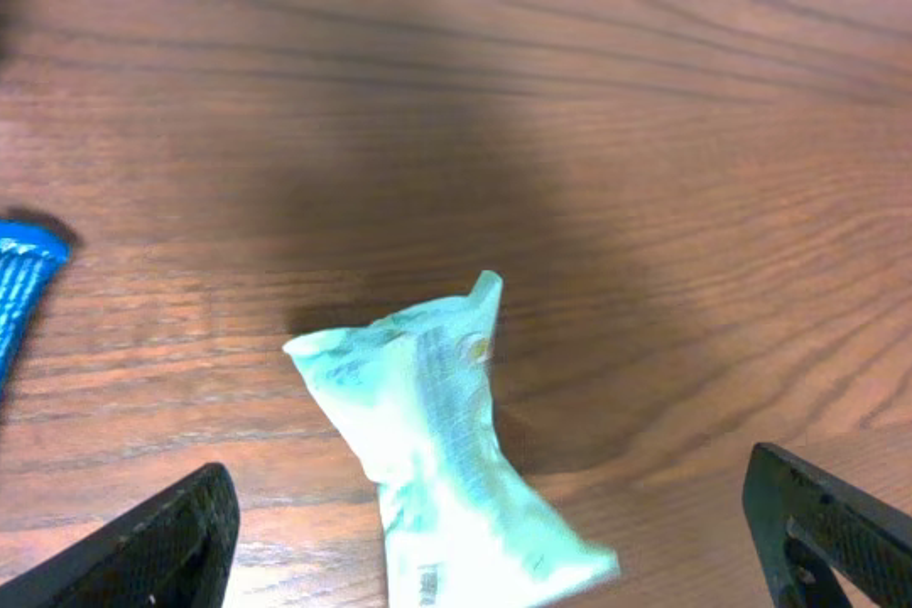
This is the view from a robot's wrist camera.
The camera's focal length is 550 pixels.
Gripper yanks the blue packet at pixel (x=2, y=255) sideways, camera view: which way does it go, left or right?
Right
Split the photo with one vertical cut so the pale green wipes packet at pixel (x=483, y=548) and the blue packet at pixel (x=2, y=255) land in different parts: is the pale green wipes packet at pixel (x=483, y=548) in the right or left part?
Right
